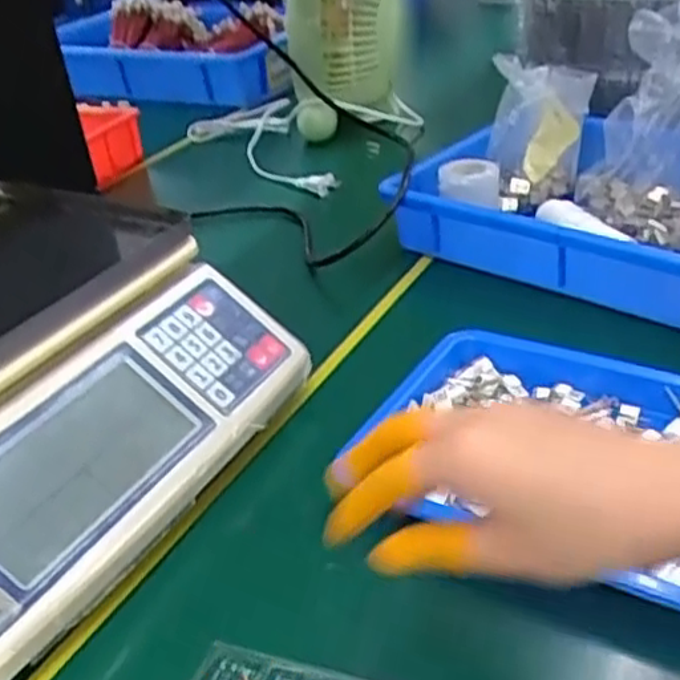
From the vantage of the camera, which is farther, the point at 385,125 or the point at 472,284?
the point at 385,125

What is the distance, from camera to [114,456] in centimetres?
45.7

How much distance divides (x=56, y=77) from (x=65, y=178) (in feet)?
0.298

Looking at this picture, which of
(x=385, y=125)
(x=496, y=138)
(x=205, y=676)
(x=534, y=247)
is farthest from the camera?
(x=385, y=125)

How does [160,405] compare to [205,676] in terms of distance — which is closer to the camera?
[205,676]

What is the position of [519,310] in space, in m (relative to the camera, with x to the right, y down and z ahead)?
(0.154, -0.026, 0.702)

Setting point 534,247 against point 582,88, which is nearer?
point 534,247

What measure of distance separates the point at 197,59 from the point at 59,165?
0.441 m

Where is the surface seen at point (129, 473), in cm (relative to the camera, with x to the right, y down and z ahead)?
(-11.4, 7.2, 45.6)

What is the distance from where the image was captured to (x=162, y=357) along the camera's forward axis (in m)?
0.507

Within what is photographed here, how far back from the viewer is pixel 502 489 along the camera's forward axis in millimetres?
302

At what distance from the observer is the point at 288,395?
0.543 meters

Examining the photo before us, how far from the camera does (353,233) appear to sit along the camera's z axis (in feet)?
2.328

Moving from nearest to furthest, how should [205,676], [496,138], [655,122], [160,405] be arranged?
[205,676], [160,405], [655,122], [496,138]

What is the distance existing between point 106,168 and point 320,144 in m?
0.253

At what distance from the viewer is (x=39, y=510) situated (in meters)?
0.422

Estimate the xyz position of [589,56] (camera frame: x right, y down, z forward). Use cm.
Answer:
(27.8, -31.6, 90.8)

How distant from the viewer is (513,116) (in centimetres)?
75.6

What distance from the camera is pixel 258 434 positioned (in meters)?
0.512

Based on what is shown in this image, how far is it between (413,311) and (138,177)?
1.576 feet

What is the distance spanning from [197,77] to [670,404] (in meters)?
0.880

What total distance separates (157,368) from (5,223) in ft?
0.737

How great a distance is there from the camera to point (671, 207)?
0.694m
